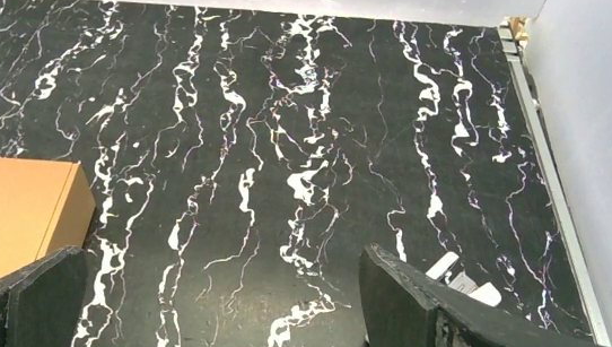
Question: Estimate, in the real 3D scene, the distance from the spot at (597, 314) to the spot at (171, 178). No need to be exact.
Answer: 386 mm

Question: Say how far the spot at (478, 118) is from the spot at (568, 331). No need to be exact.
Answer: 241 mm

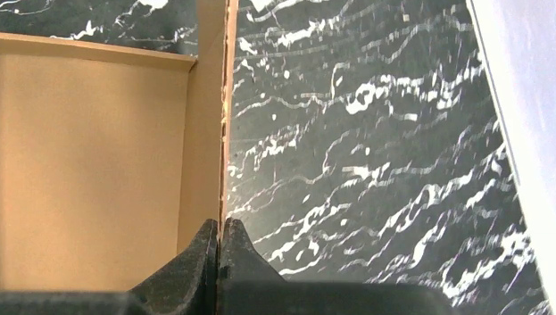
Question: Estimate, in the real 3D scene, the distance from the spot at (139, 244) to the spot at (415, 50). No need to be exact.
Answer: 394 mm

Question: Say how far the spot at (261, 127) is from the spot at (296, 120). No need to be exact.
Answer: 42 mm

